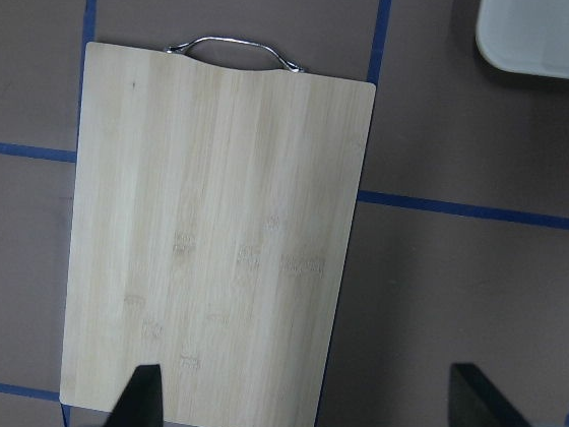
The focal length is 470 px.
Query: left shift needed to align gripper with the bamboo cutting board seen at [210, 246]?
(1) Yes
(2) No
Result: 1
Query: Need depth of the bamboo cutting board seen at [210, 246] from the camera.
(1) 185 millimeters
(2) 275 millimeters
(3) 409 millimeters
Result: 3
